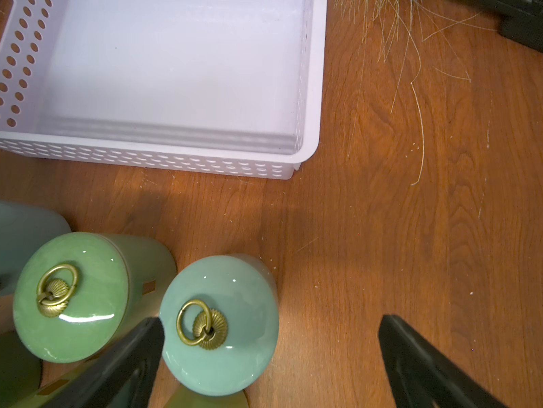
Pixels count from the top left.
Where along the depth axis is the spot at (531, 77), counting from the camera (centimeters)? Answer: 25.4 cm.
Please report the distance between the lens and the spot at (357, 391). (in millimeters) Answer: 213 mm.
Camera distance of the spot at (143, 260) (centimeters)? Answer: 18.8 cm.
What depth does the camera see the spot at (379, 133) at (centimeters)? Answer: 25.1 cm.
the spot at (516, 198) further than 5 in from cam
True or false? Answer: True.
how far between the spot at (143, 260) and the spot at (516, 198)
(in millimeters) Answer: 364 mm.
